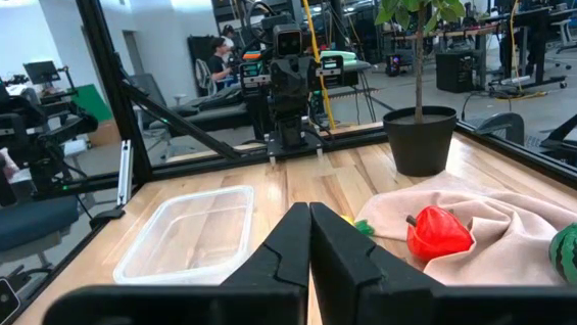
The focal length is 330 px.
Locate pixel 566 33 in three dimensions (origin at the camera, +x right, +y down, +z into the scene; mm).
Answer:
(4147, -1931, 4989)

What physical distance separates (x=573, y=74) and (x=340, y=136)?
5207 millimetres

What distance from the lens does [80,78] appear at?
168.77 inches

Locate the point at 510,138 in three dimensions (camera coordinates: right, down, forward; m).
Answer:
(0.442, -0.048, 0.666)

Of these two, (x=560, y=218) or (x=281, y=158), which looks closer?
(x=560, y=218)

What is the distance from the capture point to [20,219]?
137.1cm

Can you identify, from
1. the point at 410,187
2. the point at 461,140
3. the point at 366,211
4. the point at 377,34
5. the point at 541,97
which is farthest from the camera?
the point at 377,34

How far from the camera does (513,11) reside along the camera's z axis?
391.1 cm

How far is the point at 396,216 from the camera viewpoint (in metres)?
0.44

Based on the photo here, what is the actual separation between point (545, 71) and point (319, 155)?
17.151 ft

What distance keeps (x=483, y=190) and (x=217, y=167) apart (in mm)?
527

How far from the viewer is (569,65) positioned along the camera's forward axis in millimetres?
4686

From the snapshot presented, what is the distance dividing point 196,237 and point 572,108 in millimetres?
4027

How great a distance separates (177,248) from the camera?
46.2 centimetres

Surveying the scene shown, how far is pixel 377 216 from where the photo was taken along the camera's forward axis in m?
0.45

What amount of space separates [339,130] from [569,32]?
611.5 centimetres

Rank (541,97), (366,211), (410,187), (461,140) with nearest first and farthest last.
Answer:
(366,211) < (410,187) < (461,140) < (541,97)

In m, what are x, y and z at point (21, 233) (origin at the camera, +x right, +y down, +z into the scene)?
(-1.099, 0.293, 1.327)

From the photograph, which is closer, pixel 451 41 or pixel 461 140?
pixel 461 140

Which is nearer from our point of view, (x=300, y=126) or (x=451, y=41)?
(x=300, y=126)

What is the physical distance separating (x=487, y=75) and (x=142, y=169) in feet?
16.81

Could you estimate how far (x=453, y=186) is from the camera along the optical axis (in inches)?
19.61

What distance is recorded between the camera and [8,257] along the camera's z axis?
134.5 centimetres
